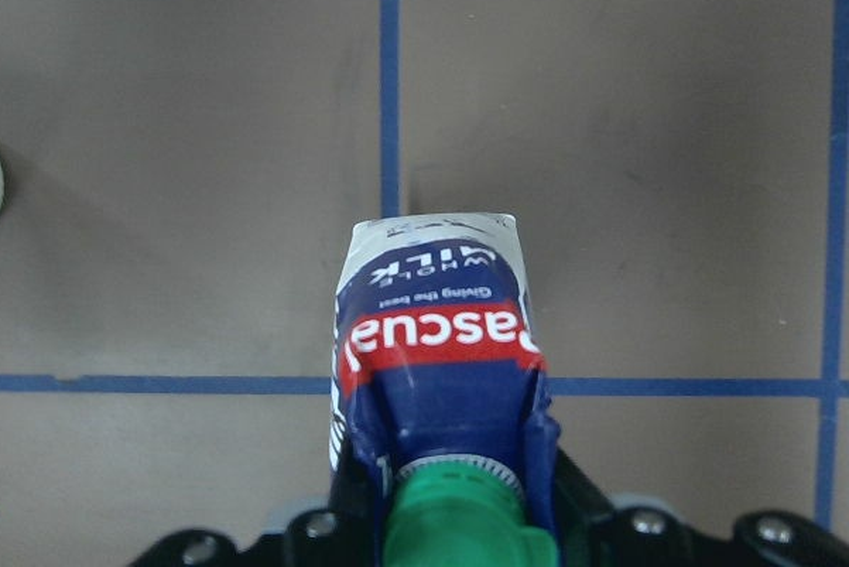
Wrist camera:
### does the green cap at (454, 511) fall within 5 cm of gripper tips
yes

